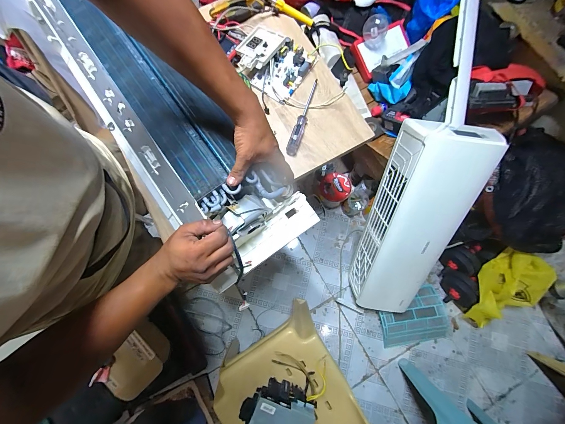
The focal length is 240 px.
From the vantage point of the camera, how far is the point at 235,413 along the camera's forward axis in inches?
27.88

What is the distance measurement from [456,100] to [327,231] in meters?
0.772

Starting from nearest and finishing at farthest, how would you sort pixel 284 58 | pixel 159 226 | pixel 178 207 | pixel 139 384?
1. pixel 178 207
2. pixel 159 226
3. pixel 284 58
4. pixel 139 384

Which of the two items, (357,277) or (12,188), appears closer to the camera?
(12,188)

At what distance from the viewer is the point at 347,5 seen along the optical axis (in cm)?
103.7

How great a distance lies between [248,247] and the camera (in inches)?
22.68

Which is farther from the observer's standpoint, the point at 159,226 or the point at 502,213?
the point at 502,213

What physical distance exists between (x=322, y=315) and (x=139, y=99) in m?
1.184

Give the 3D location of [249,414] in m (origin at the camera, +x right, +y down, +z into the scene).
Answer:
(-0.096, 0.595, 0.709)

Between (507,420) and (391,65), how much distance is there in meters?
1.672

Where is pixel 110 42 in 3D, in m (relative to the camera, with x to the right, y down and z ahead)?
(-0.354, -0.348, 0.495)

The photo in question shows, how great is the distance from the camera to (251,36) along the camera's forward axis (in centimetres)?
65.1

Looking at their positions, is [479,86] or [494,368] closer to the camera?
[479,86]

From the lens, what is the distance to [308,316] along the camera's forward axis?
0.995 m

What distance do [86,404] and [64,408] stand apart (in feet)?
0.237

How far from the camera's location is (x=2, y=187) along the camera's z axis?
211 millimetres

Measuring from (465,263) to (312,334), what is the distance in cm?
89.7

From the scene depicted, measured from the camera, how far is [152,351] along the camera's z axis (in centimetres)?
100.2

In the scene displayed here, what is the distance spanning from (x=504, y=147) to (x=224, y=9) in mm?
885

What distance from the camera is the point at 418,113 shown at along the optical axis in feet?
2.783

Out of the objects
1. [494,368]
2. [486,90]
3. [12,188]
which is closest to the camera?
[12,188]

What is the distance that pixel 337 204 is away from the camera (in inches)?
52.83

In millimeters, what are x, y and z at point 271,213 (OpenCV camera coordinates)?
(-27, 3, 565)
